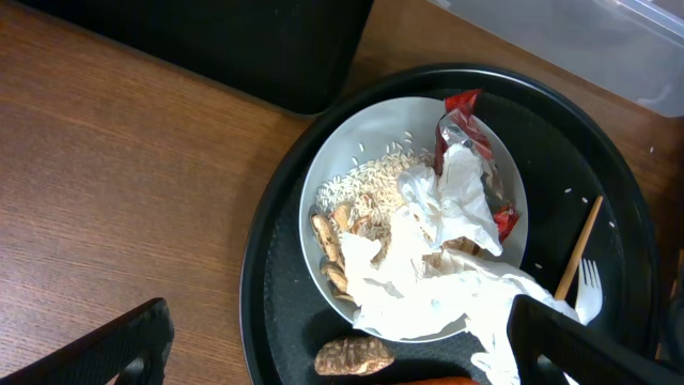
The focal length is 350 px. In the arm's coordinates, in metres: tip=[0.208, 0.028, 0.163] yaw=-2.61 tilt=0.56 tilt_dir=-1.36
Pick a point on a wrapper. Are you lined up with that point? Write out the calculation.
Wrapper: pixel (460, 129)
Going straight down, the gripper lands at: (297, 254)
Offset right in the picture ≈ 0.114 m
Offset up in the picture ≈ 0.093 m
Picture right, in the arm's axes = (cos(yaw), sin(yaw)) = (cos(-2.61), sin(-2.61)) = (-0.862, -0.507)
Picture up, in the arm's axes = (-sin(yaw), cos(yaw)) = (0.507, -0.862)
Move = offset right × picture right + offset up × picture up = 0.114 × (-0.862, -0.507) + 0.093 × (0.507, -0.862) = (-0.051, -0.138) m
Goal = tip + move = (0.208, 0.028) + (-0.051, -0.138) = (0.157, -0.110) m
Length of the move = √((-0.051)² + (-0.138)²) = 0.147 m
Lined up (within 0.02 m)? 0.147 ≥ 0.02, so no
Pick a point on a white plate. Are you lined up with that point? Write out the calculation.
White plate: pixel (376, 126)
Going straight down, the gripper lands at: (297, 254)
Offset right in the picture ≈ 0.058 m
Offset up in the picture ≈ 0.098 m
Picture right, in the arm's axes = (cos(yaw), sin(yaw)) = (cos(-2.61), sin(-2.61)) = (-0.862, -0.507)
Picture up, in the arm's axes = (-sin(yaw), cos(yaw)) = (0.507, -0.862)
Move = offset right × picture right + offset up × picture up = 0.058 × (-0.862, -0.507) + 0.098 × (0.507, -0.862) = (0.000, -0.114) m
Goal = tip + move = (0.208, 0.028) + (0.000, -0.114) = (0.208, -0.086) m
Length of the move = √(0.000² + (-0.114)²) = 0.114 m
Lined up (within 0.02 m)? 0.114 ≥ 0.02, so no
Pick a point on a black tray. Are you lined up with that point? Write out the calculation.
Black tray: pixel (566, 155)
Going straight down, the gripper lands at: (297, 254)
Offset right in the picture ≈ 0.245 m
Offset up in the picture ≈ 0.088 m
Picture right, in the arm's axes = (cos(yaw), sin(yaw)) = (cos(-2.61), sin(-2.61)) = (-0.862, -0.507)
Picture up, in the arm's axes = (-sin(yaw), cos(yaw)) = (0.507, -0.862)
Move = offset right × picture right + offset up × picture up = 0.245 × (-0.862, -0.507) + 0.088 × (0.507, -0.862) = (-0.167, -0.200) m
Goal = tip + move = (0.208, 0.028) + (-0.167, -0.200) = (0.041, -0.172) m
Length of the move = √((-0.167)² + (-0.200)²) = 0.261 m
Lined up (within 0.02 m)? 0.261 ≥ 0.02, so no
